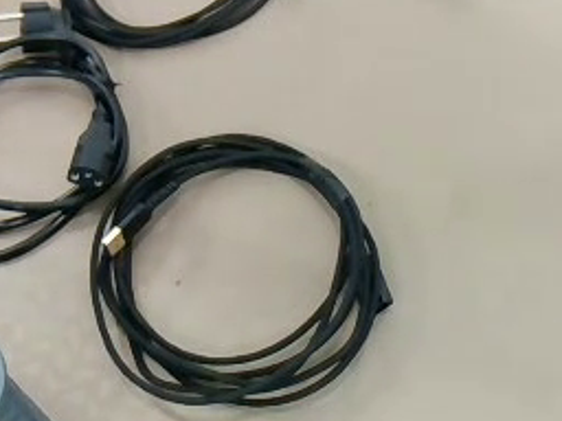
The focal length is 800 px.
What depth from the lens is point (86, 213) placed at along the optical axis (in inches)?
18.80

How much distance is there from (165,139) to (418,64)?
17.0 centimetres

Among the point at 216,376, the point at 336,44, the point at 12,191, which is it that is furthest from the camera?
the point at 336,44

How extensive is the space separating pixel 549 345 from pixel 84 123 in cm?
32.2

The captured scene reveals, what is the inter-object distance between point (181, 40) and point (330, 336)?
0.241 meters

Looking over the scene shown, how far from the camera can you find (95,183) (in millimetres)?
454

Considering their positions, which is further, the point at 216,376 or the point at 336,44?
the point at 336,44

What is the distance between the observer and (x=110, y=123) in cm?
48.8

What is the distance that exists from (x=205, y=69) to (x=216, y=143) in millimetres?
75

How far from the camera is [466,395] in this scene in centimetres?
39.9

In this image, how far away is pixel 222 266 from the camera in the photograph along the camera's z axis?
45.0 cm

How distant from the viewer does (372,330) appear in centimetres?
42.2

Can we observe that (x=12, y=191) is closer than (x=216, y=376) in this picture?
No

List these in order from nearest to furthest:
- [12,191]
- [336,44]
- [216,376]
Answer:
1. [216,376]
2. [12,191]
3. [336,44]

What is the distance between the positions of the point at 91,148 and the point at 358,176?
0.159 metres

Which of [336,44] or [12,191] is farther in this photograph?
[336,44]

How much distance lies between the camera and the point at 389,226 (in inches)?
17.87

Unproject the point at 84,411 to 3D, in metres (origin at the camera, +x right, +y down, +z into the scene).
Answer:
(-0.108, 0.106, 0.413)

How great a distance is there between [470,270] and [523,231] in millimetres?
42

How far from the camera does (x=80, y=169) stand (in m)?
0.446

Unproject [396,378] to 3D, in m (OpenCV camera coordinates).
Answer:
(0.060, 0.088, 0.407)

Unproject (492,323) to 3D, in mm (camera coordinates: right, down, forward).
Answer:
(115, 60, 418)

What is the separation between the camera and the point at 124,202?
459 mm
